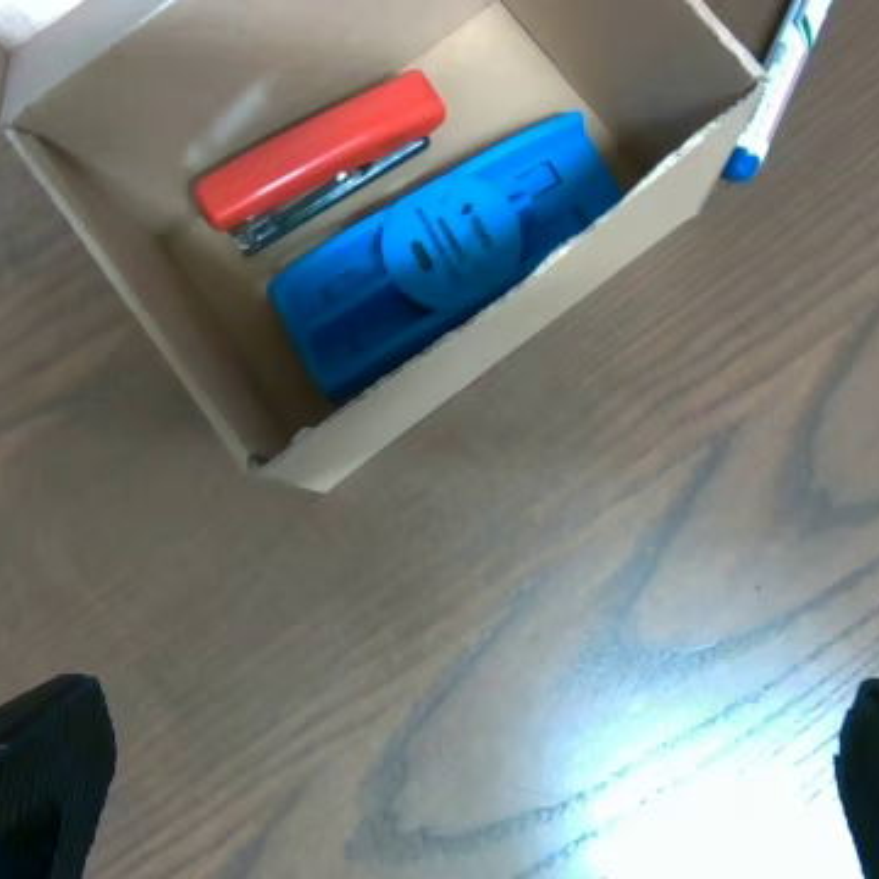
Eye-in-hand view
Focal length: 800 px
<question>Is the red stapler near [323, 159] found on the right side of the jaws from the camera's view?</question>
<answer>nope</answer>
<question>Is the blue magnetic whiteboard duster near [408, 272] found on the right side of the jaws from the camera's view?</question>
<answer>nope</answer>
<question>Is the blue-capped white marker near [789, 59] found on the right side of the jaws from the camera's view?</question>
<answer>yep</answer>
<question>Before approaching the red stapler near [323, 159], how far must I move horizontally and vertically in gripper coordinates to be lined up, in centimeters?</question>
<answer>left: 5.5; up: 3.6</answer>
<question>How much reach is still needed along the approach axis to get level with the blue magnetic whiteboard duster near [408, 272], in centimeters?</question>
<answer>22.8</answer>
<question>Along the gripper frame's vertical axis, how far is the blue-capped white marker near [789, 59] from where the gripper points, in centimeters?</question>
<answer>up: 7.1</answer>
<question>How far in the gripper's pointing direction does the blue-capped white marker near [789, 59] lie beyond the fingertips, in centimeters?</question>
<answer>28.5</answer>
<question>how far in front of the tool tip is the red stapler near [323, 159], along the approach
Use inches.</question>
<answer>9.8</answer>
